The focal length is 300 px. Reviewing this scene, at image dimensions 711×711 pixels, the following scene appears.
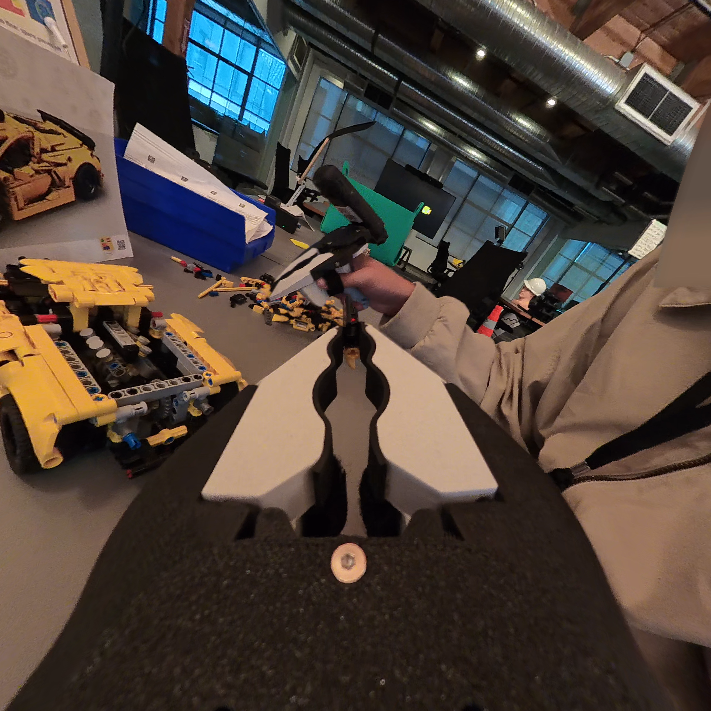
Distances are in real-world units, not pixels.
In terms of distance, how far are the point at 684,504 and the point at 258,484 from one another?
1.021 feet

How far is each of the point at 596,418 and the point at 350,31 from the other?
6.143 m

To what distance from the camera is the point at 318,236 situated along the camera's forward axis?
49.85 inches

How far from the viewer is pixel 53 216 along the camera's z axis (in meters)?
0.306

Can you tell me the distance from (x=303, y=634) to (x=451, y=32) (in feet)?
18.165

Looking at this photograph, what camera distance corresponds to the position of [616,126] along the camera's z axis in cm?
297.2

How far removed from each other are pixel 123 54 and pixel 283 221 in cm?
71.7

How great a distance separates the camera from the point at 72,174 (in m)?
0.316

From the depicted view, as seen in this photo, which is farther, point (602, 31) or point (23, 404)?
point (602, 31)

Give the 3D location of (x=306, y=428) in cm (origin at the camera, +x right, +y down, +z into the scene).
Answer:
(-1.3, 1.9, 8.0)

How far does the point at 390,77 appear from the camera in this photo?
4.724 metres

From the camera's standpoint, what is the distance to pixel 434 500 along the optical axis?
0.064 m

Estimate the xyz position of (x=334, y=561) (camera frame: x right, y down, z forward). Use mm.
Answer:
(-4, 35, 50)

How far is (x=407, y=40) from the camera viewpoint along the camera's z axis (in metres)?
4.088

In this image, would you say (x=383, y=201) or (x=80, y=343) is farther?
(x=383, y=201)

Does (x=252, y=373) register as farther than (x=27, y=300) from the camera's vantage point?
Yes

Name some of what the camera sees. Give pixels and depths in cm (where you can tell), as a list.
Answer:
- orange cone [490, 321]: 213.4 cm
- blue bin [184, 219]: 46.6 cm
- silver ceiling duct [519, 50]: 273.3 cm
- printed sheet [57, 161]: 29.8 cm
- part-built yellow brick car [96, 357]
- green panel [389, 221]

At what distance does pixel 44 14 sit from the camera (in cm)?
30.0
